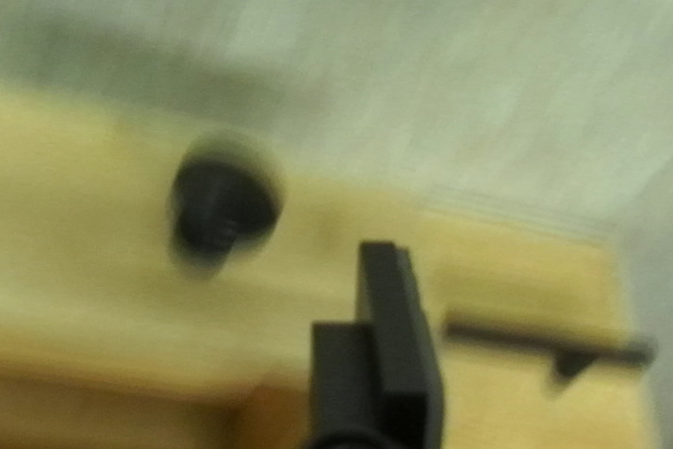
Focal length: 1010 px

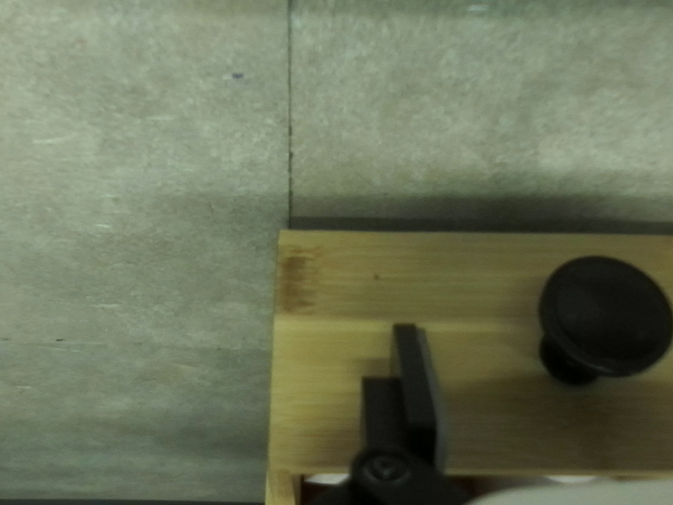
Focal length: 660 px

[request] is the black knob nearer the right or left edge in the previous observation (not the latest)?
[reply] left
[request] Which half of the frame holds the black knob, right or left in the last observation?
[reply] right
